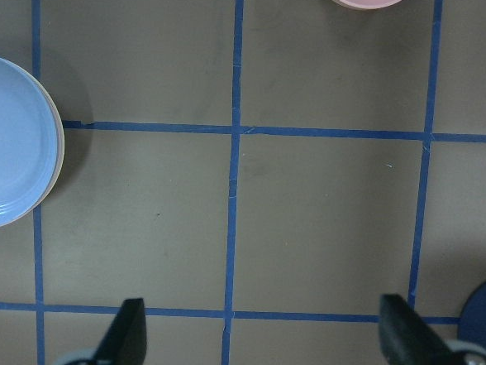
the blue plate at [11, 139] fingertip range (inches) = 17.2
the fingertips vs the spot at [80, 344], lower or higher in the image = higher
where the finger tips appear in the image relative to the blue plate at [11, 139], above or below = below
